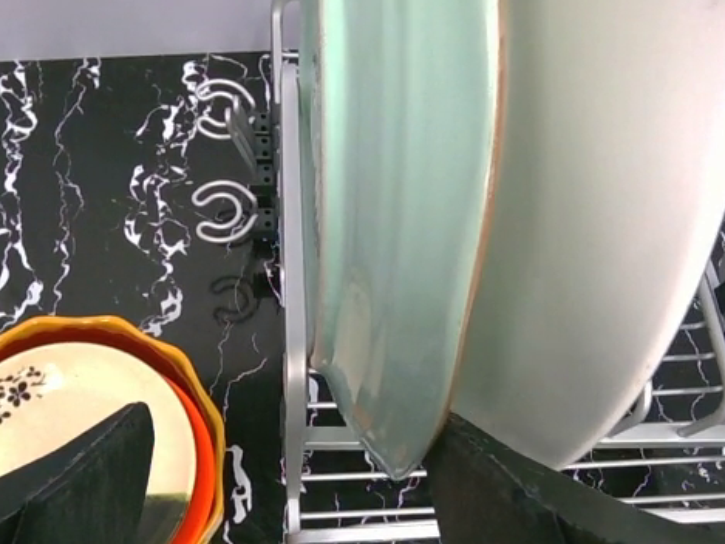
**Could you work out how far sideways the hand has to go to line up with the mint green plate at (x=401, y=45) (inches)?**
0.7 inches right

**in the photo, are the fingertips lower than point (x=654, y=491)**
no

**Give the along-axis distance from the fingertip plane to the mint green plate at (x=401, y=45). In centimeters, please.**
approx. 1.4 centimeters

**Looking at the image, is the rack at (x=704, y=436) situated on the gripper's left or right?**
right

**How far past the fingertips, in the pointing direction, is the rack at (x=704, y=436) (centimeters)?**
approx. 4.7 centimeters

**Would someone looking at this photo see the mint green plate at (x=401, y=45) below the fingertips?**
no

